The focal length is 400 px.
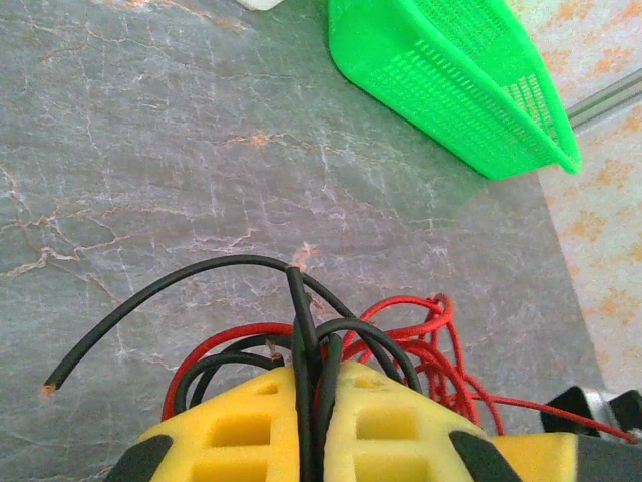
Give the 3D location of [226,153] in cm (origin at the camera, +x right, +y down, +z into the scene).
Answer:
(-5.7, -5.7, 25.2)

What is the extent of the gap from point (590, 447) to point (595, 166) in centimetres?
70.5

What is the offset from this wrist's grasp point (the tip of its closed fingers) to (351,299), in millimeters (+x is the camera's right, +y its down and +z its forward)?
(24, 6, 183)

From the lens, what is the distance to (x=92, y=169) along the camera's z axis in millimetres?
193

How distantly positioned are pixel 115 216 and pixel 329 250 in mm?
140

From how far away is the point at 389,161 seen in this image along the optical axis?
1.242 ft

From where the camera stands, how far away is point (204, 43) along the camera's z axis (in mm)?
274

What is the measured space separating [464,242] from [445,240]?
3.7 centimetres

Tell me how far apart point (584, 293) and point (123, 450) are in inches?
27.77

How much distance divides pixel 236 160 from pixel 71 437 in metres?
0.17

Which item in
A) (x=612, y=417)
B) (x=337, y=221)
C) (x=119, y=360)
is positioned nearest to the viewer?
(x=119, y=360)

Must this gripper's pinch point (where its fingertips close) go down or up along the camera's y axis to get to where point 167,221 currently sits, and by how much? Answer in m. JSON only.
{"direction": "up", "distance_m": 0.046}

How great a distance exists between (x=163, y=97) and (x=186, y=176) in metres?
0.05

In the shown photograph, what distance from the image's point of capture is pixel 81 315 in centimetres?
16.7

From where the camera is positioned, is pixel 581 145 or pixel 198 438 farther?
pixel 581 145

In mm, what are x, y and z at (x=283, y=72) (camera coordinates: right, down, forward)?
(-27, -138, 321)

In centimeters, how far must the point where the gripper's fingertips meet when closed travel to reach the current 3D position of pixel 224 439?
3.2

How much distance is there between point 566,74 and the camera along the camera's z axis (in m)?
0.65

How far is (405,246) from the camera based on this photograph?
1.129ft

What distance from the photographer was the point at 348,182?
32.4 cm

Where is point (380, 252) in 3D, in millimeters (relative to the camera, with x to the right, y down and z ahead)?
(52, 8, 318)

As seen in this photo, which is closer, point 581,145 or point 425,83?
point 425,83

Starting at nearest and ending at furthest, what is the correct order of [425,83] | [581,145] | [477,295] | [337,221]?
[337,221]
[425,83]
[477,295]
[581,145]

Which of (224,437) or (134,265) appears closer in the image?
(224,437)

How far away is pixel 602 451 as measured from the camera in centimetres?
13.1

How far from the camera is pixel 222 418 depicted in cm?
6.9

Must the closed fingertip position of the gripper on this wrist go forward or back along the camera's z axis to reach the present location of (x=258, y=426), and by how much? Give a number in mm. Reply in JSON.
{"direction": "back", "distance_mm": 21}
